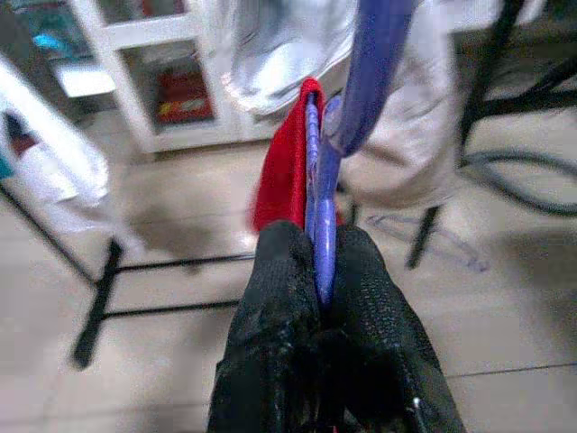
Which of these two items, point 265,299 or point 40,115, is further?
point 40,115

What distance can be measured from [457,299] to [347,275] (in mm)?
926

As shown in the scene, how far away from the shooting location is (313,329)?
0.062 metres

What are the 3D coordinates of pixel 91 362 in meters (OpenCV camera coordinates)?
(-0.433, 0.331, 0.827)

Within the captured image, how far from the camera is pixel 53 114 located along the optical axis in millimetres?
471

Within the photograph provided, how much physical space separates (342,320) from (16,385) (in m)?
1.021

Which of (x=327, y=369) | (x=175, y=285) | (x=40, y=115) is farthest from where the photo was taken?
(x=175, y=285)

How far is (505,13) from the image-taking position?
44.9cm

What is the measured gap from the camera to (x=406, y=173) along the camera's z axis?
55.3 centimetres

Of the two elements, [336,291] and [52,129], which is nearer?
[336,291]

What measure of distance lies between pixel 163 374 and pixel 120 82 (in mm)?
833

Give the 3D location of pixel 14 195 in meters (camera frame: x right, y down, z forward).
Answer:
(-0.490, -0.038, 0.669)

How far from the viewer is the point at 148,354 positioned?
2.713 feet

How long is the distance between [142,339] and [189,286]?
15.9 cm

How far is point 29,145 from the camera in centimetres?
47.9

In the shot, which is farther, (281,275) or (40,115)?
(40,115)

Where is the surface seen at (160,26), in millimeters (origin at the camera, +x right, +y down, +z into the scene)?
(-331, -510, 981)

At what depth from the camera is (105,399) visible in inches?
30.80

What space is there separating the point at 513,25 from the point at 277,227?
540 mm

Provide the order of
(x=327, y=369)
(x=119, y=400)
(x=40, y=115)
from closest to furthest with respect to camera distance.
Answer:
(x=327, y=369) < (x=40, y=115) < (x=119, y=400)

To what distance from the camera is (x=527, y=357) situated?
0.805 m

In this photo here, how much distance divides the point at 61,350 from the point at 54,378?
0.196ft

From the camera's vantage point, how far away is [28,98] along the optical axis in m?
0.446
